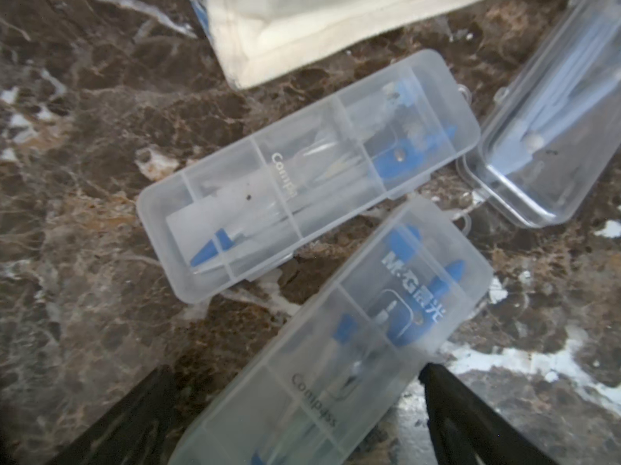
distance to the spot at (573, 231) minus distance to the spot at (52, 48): 0.021 m
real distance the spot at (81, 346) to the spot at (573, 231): 0.209 m
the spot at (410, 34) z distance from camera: 0.122 m
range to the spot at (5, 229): 0.094 m
